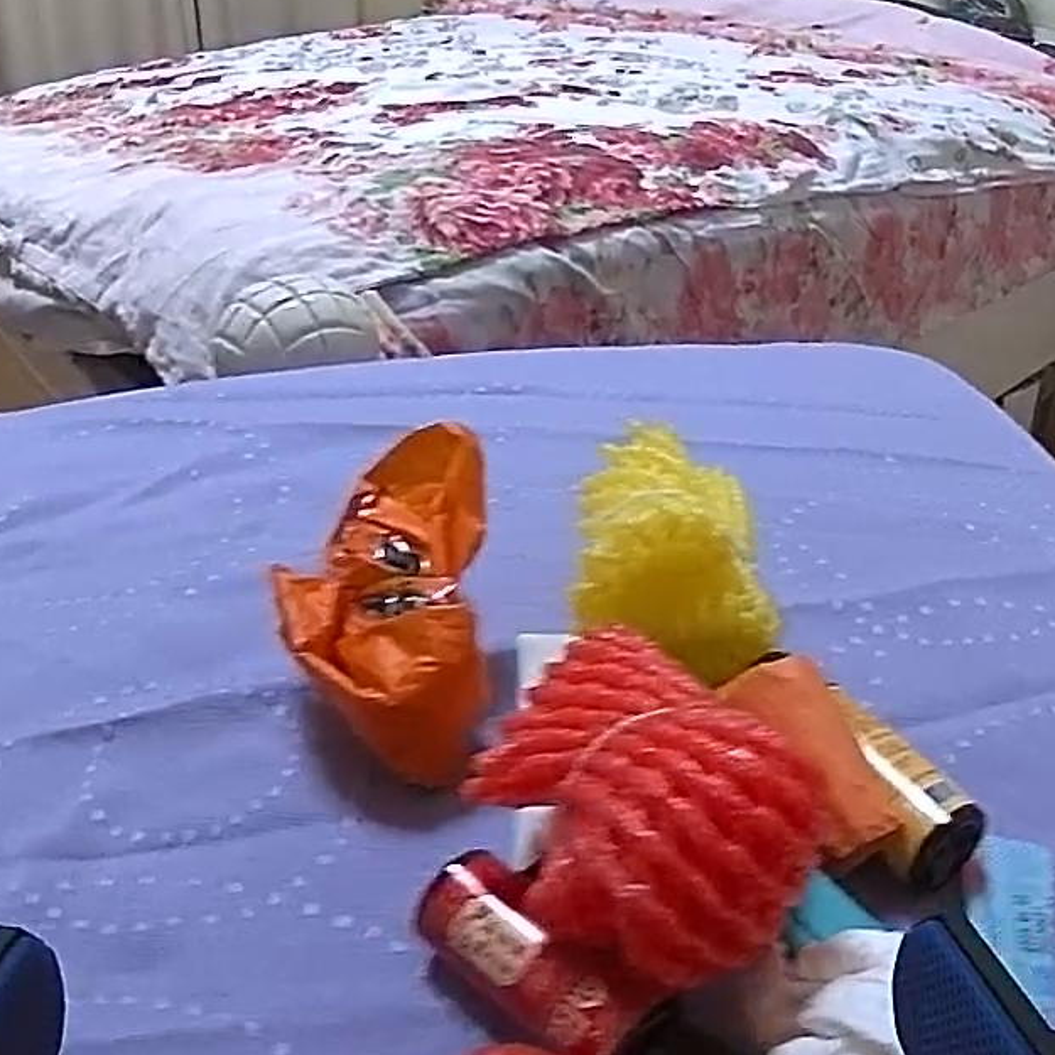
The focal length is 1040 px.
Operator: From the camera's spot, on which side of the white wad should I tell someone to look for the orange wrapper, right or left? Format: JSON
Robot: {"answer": "left"}
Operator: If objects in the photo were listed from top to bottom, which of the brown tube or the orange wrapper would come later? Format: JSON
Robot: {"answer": "the brown tube"}
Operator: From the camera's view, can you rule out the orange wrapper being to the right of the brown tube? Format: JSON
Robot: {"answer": "yes"}
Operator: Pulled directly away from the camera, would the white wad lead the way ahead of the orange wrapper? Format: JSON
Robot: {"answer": "no"}
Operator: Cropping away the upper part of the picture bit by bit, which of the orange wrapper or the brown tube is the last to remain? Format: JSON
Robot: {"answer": "the brown tube"}
